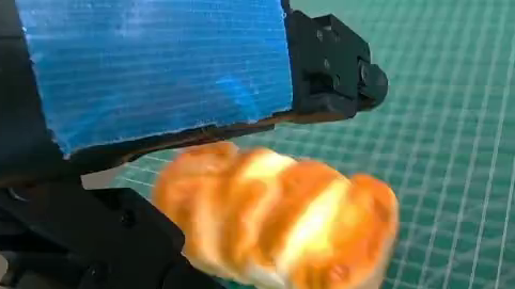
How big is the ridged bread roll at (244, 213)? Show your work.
Physical span ~ 10.7 cm
Endpoints: (154, 189), (389, 253)
Span in pixels = sqrt((389 - 154)**2 + (253 - 189)**2) = 244 px
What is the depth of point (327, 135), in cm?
24.1
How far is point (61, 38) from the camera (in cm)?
5.1
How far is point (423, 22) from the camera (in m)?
0.28
